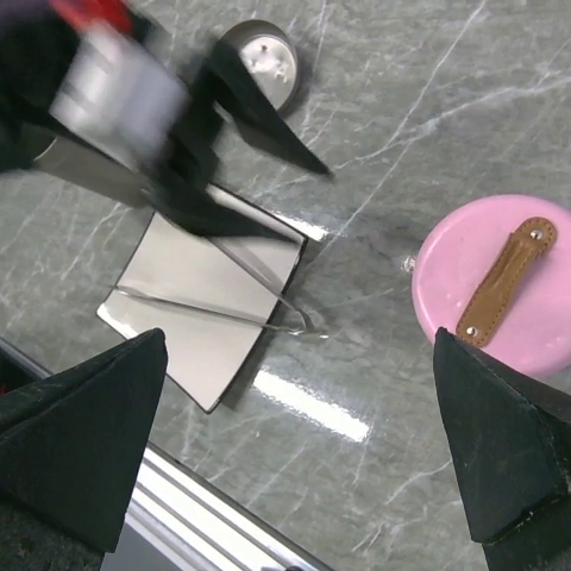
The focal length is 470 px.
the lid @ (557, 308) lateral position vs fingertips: Right 13 centimeters.
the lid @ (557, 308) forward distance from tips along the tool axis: 7 centimeters.
